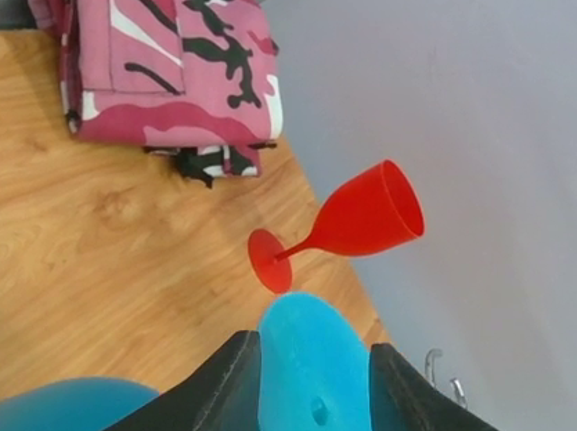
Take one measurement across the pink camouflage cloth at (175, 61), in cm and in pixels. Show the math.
Physical size ~ 23.8 cm
Endpoints: (32, 12), (280, 98)
Apparent size = sqrt((280 - 32)**2 + (98 - 12)**2) = 262 px
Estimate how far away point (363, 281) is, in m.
0.916
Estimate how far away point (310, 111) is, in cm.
84.0
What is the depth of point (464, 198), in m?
0.819
